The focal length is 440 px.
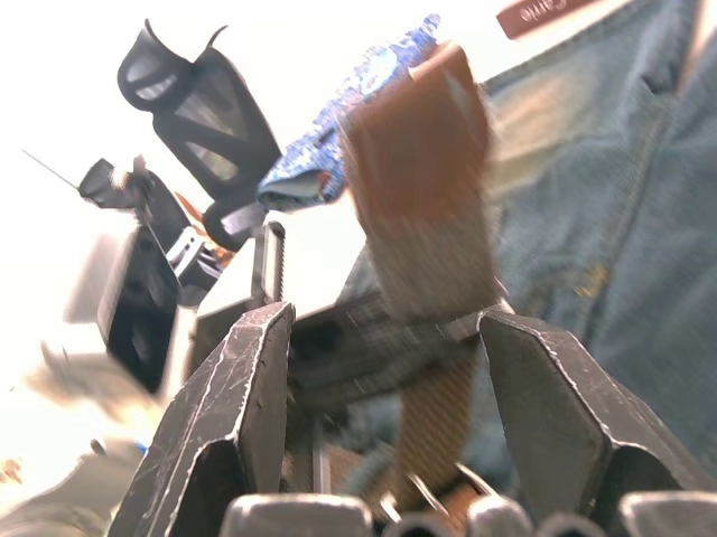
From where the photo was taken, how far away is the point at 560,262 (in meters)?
0.249

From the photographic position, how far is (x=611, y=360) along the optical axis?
19.5 centimetres

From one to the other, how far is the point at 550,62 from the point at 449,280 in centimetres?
38.5

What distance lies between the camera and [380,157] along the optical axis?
0.287ft

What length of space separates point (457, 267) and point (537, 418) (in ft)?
0.120

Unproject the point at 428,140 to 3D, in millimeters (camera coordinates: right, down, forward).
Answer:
(13, -24, 84)

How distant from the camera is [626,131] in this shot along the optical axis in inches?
10.50

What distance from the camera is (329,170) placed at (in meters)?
0.595

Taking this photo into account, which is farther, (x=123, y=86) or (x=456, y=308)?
(x=123, y=86)

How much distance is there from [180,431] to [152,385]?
0.082 meters

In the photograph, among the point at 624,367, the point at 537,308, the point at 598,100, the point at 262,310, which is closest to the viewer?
the point at 262,310

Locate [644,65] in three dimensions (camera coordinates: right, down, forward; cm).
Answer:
(19.0, -13.6, 29.2)

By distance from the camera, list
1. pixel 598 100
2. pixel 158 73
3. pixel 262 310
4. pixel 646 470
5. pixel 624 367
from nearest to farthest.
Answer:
pixel 646 470
pixel 262 310
pixel 624 367
pixel 598 100
pixel 158 73

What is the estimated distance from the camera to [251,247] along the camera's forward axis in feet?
0.512

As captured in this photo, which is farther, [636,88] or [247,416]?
[636,88]

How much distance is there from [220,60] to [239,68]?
8.5cm

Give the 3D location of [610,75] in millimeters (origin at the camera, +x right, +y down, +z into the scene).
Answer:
(184, -142, 321)

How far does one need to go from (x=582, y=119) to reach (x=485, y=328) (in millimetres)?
279

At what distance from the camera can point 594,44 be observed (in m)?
0.366

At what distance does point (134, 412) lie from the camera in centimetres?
13.6

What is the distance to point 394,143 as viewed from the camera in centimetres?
8.7

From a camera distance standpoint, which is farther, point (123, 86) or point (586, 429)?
point (123, 86)
